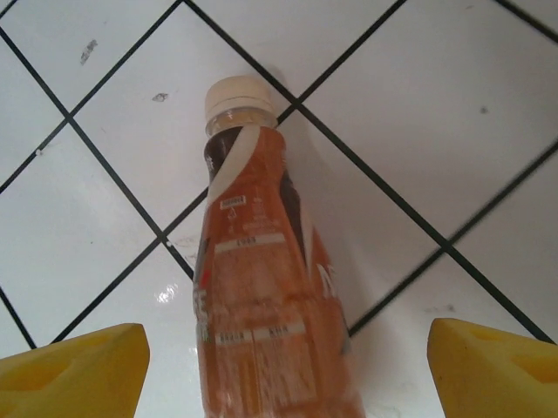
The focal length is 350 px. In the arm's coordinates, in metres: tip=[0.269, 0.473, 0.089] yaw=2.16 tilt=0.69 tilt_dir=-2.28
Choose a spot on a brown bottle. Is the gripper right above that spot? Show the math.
Brown bottle: at (261, 296)
Going straight down, the gripper lands at: (295, 332)
Offset right in the image ≈ -0.011 m
Offset up in the image ≈ 0.011 m
Image right, in the arm's axes = (cos(yaw), sin(yaw)) = (cos(2.16), sin(2.16)) = (-0.556, 0.831)
Image up, in the arm's axes = (-sin(yaw), cos(yaw)) = (-0.831, -0.556)
Move = offset right × image right + offset up × image up = -0.011 × (-0.556, 0.831) + 0.011 × (-0.831, -0.556) = (-0.003, -0.015) m
Goal = tip + move = (0.269, 0.473) + (-0.003, -0.015) = (0.266, 0.458) m
Length of the move = √((-0.003)² + (-0.015)²) = 0.015 m
Lined up (within 0.02 m)? 0.015 < 0.02, so yes
